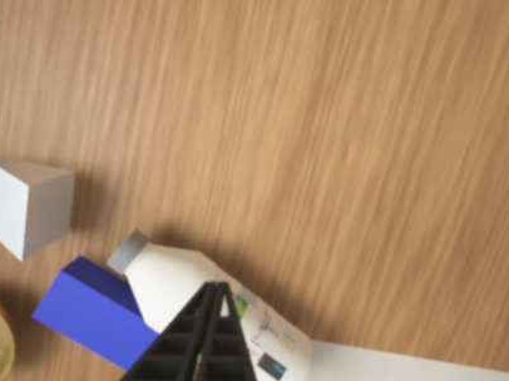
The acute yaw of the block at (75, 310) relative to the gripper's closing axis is 33°.
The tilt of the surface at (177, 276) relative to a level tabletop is 50°.
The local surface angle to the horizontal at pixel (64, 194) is 90°.
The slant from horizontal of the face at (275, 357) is 36°.
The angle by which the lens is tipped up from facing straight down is 13°.
